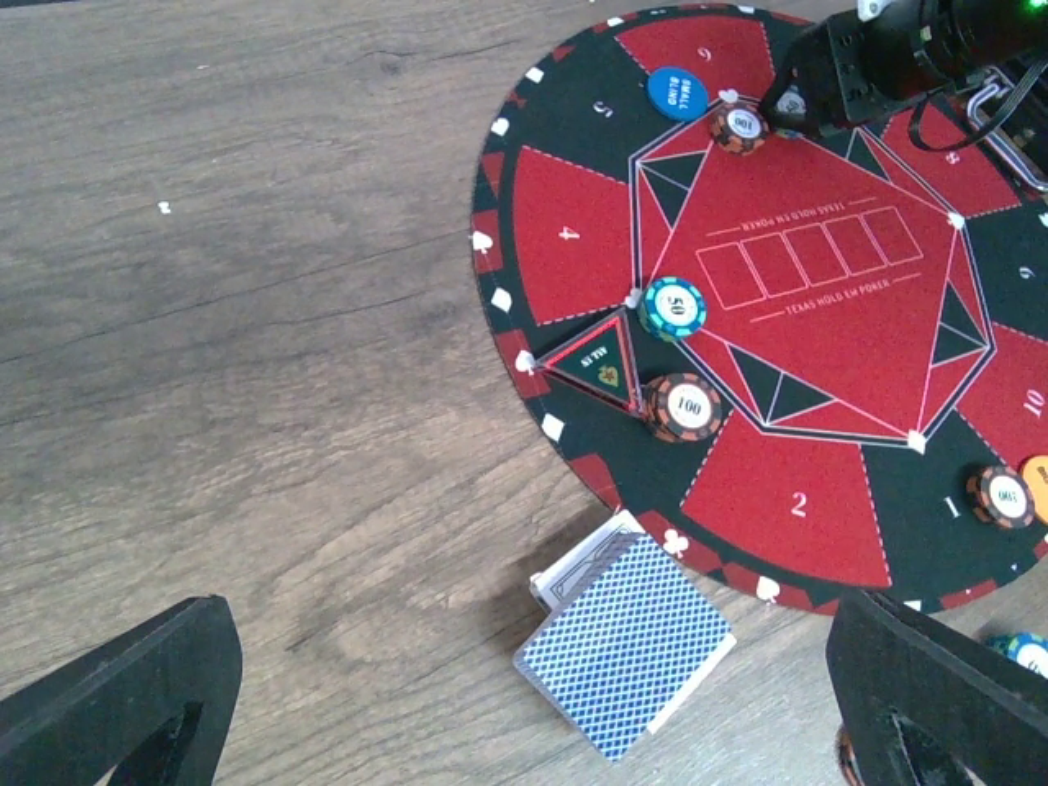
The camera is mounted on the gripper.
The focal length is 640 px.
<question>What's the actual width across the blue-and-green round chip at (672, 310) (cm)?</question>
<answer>4.2cm</answer>
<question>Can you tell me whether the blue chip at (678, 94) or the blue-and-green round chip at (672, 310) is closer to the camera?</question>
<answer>the blue-and-green round chip</answer>
